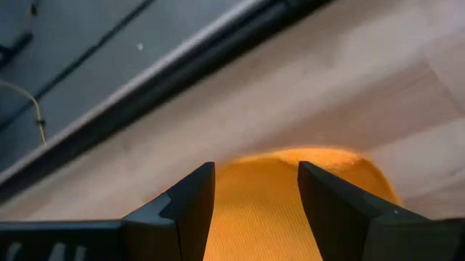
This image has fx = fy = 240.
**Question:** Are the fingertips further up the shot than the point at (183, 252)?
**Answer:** Yep.

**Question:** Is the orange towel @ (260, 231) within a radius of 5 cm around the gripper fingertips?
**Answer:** Nope.

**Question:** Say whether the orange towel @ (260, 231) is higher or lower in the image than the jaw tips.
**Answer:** Lower.

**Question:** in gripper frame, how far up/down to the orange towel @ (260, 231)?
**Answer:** 6.0 cm down.

